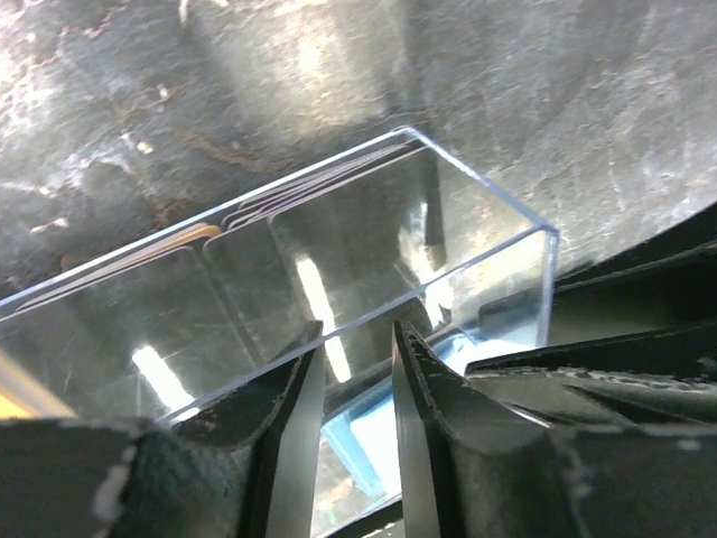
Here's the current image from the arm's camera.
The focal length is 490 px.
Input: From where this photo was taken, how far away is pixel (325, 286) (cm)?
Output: Around 17.4 centimetres
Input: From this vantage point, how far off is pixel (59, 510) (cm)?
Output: Around 3.0 centimetres
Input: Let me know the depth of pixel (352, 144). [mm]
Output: Around 150 millimetres
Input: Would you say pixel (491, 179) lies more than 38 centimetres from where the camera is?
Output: No
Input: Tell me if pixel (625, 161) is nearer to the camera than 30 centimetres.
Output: Yes
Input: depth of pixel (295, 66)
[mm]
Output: Around 129 millimetres
